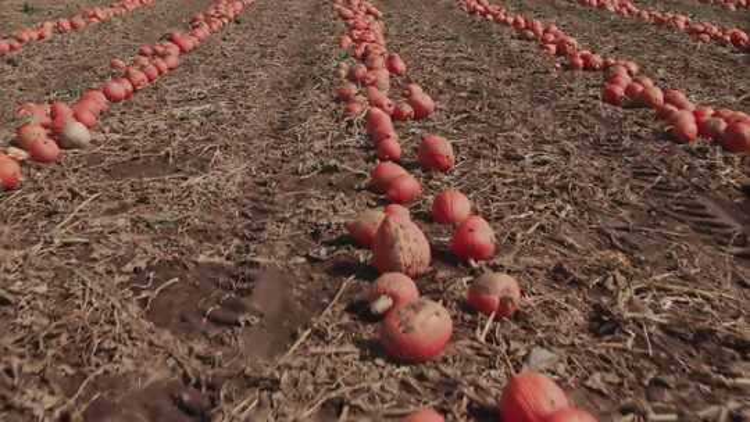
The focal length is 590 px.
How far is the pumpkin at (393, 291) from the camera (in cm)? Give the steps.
Opposite edges: (369, 307), (415, 283)
True span ≈ 31.6 cm
Span in the image = √((415 − 369)² + (307 − 283)²) = 52 px
Depth = focal length × true span ÷ span in the image = 590 × 31.6 ÷ 52 = 358.5 cm
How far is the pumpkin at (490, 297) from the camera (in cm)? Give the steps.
Opposite edges: (466, 294), (521, 294)
True span ≈ 32.8 cm
Span in the image = 521 − 466 = 55 px
Depth = focal length × true span ÷ span in the image = 590 × 32.8 ÷ 55 = 351.9 cm
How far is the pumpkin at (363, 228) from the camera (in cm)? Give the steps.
Opposite edges: (379, 208), (362, 246)
True span ≈ 30.5 cm
Span in the image = √((379 − 362)² + (246 − 208)²) = 42 px
Depth = focal length × true span ÷ span in the image = 590 × 30.5 ÷ 42 = 428.5 cm
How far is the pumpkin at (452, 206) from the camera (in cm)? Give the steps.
Opposite edges: (431, 207), (472, 207)
True span ≈ 31.8 cm
Span in the image = 472 − 431 = 41 px
Depth = focal length × true span ÷ span in the image = 590 × 31.8 ÷ 41 = 457.6 cm
